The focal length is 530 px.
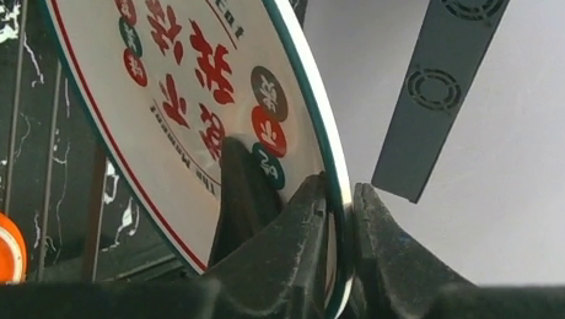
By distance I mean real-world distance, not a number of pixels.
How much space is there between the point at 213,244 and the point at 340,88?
653 mm

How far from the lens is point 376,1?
78.7 centimetres

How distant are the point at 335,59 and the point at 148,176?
619 millimetres

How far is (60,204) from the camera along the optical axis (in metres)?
0.476

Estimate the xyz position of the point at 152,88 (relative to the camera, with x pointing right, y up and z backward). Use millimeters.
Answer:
(-51, 29, -219)

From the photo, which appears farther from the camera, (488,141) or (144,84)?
(488,141)

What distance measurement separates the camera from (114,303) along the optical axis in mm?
35

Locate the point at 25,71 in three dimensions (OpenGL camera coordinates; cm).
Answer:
(-18.9, 6.6, -41.5)

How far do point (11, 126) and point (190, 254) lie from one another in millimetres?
256

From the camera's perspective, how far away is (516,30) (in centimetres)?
70.7

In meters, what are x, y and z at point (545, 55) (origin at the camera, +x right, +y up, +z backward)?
(0.368, 0.144, -0.695)

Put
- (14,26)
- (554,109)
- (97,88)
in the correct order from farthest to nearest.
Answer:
(554,109) → (14,26) → (97,88)

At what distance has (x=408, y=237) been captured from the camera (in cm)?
9.8

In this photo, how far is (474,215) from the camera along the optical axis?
76.0 cm

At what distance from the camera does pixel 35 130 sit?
43.5cm

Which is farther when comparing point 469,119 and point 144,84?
point 469,119

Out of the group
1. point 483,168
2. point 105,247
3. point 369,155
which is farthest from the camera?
point 369,155

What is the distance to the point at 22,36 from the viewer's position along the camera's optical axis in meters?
0.405

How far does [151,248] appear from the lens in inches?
23.51

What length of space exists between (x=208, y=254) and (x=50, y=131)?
11.26 inches

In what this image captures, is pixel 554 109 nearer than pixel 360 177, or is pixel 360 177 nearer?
pixel 554 109

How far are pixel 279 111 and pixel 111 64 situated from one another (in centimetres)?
10.8

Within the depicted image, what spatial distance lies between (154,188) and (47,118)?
242 millimetres
